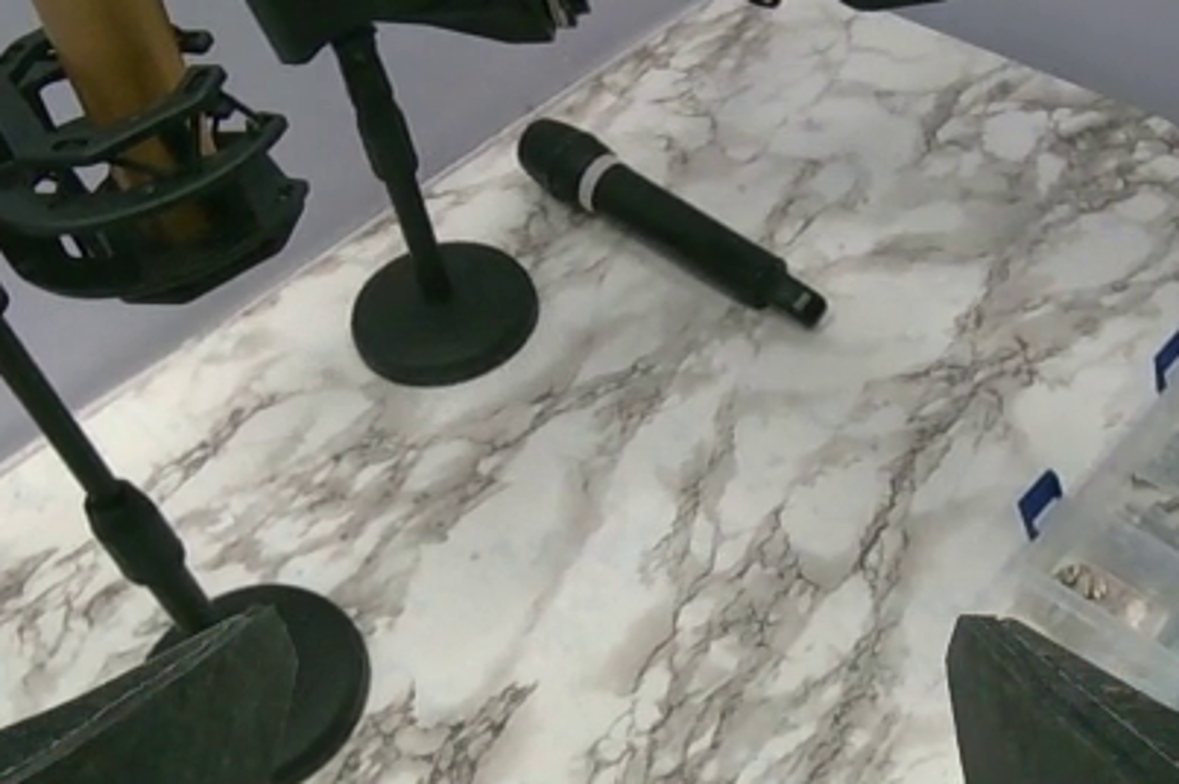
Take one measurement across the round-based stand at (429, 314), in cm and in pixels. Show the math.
Physical size ≈ 10.7 cm
Edge pixels: (355, 314), (536, 314)
Apparent size = 536 − 355 = 181 px
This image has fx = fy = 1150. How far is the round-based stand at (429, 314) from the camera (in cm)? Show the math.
Depth = focal length × physical size / apparent size = 1150 × 10.7 / 181 = 68.0 cm
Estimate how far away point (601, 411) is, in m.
0.628
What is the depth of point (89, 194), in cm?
31.2
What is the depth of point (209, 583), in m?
0.578
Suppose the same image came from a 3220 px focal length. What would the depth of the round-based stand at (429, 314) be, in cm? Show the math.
Depth = focal length × physical size / apparent size = 3220 × 10.7 / 181 = 190.4 cm
